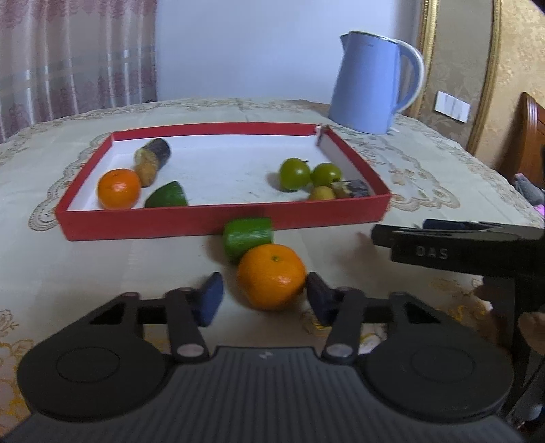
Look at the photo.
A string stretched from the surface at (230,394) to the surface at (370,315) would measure 0.07 metres.
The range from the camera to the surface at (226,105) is 0.55 metres.
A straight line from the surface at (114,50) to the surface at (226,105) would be 0.82 metres long.
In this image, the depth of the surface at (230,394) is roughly 0.05 metres.
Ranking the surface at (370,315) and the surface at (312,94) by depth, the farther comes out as the surface at (312,94).
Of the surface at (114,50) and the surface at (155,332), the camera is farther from the surface at (114,50).
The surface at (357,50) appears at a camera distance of 0.43 metres.
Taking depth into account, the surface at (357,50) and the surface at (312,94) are 0.65 metres apart.
